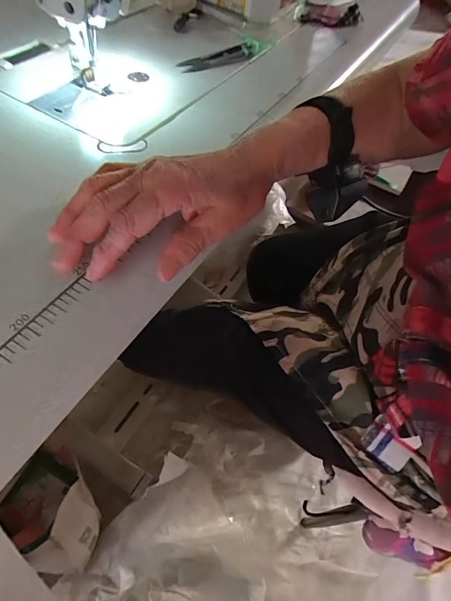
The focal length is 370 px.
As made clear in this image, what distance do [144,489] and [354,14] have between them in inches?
33.81

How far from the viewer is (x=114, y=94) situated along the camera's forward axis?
34.9cm

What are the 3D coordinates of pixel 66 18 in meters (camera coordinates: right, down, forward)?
(-0.129, -0.228, 0.296)

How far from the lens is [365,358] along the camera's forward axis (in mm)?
374

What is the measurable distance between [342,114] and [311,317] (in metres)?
0.24

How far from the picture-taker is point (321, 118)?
0.30 m

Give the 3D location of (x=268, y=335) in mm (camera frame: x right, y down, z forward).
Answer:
(52, 41, 438)

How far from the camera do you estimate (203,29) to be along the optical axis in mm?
401

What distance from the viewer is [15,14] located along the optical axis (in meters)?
0.35

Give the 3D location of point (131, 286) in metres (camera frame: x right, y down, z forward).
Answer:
(-0.064, -0.009, 0.250)

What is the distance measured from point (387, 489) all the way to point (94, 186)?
1.259ft

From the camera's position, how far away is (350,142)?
1.056 ft

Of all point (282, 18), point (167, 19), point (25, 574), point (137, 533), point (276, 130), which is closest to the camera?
point (276, 130)

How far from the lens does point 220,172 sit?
0.24 metres

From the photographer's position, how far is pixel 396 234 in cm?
45.0

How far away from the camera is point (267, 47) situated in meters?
0.42

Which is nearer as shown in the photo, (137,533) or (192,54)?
(192,54)

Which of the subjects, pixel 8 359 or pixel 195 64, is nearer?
pixel 8 359

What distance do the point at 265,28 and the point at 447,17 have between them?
2380mm

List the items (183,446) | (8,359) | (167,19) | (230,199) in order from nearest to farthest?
(8,359) → (230,199) → (167,19) → (183,446)

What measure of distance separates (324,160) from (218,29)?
0.20 metres

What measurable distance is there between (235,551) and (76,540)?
0.29 m

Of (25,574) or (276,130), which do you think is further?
(25,574)
